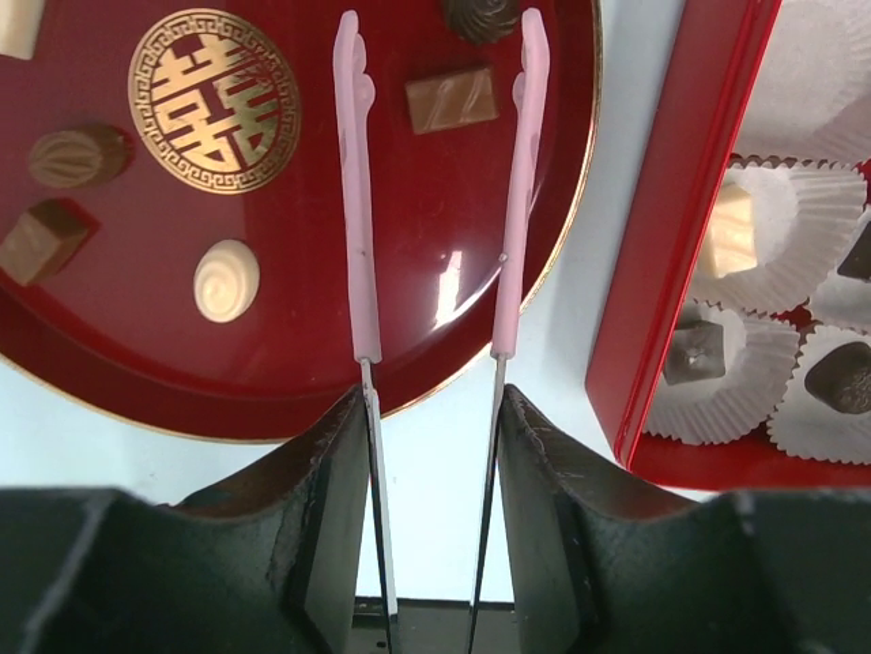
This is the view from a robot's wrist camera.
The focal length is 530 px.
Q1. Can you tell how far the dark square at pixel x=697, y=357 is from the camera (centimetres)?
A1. 24 cm

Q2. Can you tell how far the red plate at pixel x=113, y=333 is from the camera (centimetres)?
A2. 26 cm

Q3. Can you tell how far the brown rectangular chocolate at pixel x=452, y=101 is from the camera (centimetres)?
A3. 20 cm

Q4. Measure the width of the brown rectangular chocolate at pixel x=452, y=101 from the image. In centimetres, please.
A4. 2 cm

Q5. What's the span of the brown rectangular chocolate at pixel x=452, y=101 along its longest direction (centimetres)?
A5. 3 cm

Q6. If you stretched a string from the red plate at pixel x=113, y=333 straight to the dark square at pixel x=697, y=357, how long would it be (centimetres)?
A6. 28 cm

